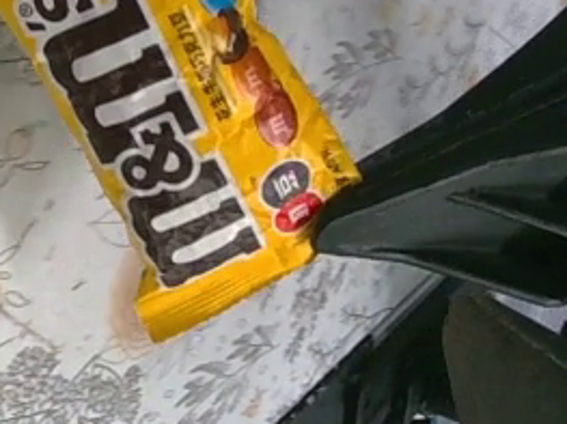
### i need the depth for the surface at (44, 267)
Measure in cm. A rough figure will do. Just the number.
26

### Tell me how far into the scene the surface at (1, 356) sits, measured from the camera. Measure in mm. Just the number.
250

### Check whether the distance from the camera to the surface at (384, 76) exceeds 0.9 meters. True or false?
False.

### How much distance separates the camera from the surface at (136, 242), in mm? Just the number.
212

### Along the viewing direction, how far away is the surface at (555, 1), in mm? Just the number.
640

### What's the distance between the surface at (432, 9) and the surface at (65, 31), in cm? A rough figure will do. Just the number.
30

